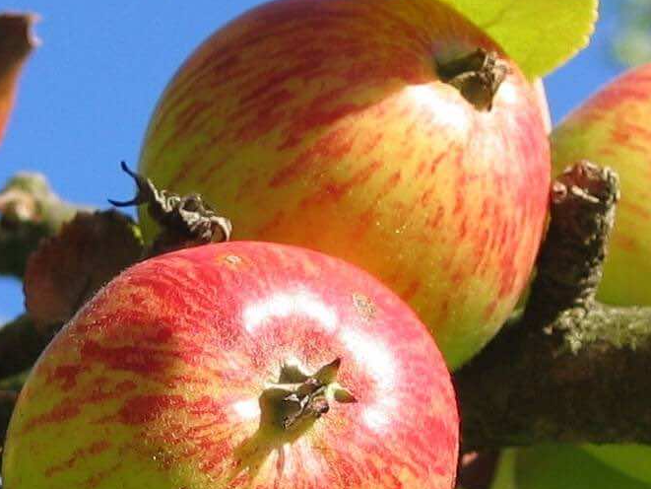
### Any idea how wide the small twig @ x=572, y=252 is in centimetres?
1.0 cm.

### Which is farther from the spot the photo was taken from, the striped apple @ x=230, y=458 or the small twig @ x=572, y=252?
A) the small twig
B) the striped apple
A

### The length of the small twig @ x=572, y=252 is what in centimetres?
2.6 cm.

